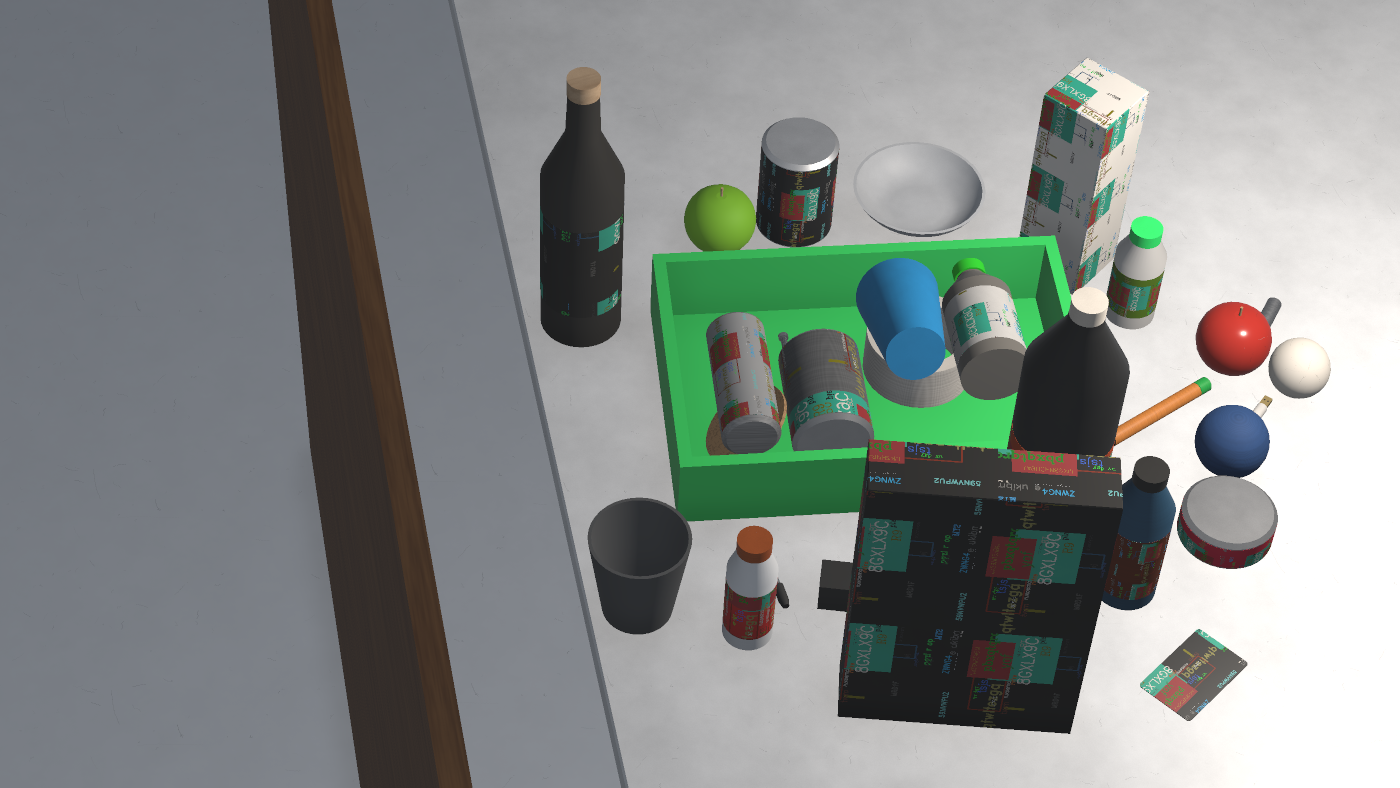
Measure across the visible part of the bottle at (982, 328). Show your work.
Actual size ≈ 6.2 cm
Edges: (949, 337), (1017, 320)
Apparent size = √((1017 − 949)² + (337 − 320)²) = 70 px
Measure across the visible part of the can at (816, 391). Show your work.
Actual size ≈ 7.2 cm
Edges: (785, 397), (864, 384)
Apparent size = √((864 − 785)² + (397 − 384)²) = 80 px
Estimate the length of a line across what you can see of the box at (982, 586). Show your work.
Actual size ≈ 19.9 cm
Edges: (851, 577), (1102, 596)
Apparent size = √((1102 − 851)² + (596 − 577)²) = 252 px
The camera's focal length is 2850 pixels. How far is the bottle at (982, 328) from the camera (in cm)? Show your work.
Depth = focal length × actual size ÷ apparent size = 2850 × 6.2 ÷ 70 = 252.4 cm
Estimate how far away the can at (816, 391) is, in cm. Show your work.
Depth = focal length × actual size ÷ apparent size = 2850 × 7.2 ÷ 80 = 256.5 cm
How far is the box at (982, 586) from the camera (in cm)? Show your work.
Depth = focal length × actual size ÷ apparent size = 2850 × 19.9 ÷ 252 = 225.1 cm
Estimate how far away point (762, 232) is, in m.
2.765
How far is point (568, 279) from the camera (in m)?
2.598
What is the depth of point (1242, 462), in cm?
254.5
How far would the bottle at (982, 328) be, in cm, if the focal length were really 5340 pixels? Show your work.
Depth = focal length × actual size ÷ apparent size = 5340 × 6.2 ÷ 70 = 473.0 cm
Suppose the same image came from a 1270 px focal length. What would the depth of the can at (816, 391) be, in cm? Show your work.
Depth = focal length × actual size ÷ apparent size = 1270 × 7.2 ÷ 80 = 114.3 cm
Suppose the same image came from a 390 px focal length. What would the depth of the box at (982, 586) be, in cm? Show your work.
Depth = focal length × actual size ÷ apparent size = 390 × 19.9 ÷ 252 = 30.8 cm
